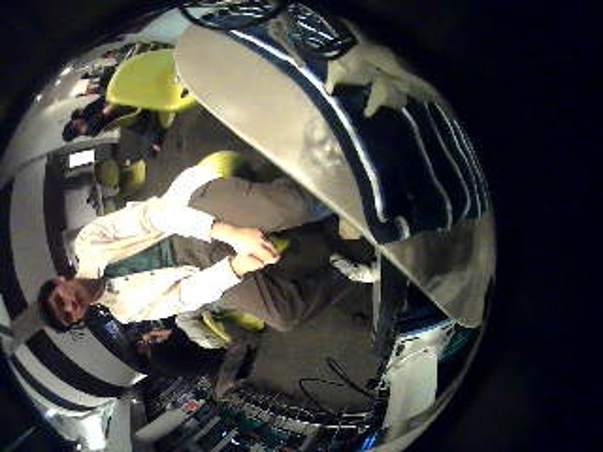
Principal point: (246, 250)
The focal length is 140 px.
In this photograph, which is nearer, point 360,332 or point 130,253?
point 130,253

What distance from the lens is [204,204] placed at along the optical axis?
1.367ft

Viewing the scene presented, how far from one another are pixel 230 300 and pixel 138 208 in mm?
449

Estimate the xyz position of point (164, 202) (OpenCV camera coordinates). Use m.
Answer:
(-0.266, -0.159, 0.411)

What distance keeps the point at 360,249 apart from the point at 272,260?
0.629 meters

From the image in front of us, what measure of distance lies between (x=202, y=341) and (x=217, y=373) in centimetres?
28.7

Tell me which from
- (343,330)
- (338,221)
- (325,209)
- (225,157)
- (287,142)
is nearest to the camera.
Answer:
(287,142)

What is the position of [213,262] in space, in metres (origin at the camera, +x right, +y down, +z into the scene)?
(-0.113, 0.043, 0.491)

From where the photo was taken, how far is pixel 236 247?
1.374 feet

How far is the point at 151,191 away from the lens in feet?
5.979

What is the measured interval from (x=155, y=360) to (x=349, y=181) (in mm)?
1248

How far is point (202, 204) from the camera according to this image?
41.8 centimetres

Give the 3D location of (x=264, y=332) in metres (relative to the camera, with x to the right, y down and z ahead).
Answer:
(0.208, 0.903, 1.414)

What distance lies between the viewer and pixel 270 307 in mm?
420

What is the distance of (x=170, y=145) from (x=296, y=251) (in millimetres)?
1753

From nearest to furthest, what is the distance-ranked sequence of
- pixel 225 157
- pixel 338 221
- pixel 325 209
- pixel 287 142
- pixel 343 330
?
1. pixel 287 142
2. pixel 325 209
3. pixel 225 157
4. pixel 338 221
5. pixel 343 330

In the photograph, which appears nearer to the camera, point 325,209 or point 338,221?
point 325,209

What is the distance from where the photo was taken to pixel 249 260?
417mm

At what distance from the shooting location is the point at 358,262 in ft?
2.262

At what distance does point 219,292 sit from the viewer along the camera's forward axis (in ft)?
1.500

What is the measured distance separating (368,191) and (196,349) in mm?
1264

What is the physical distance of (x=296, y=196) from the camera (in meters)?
0.355
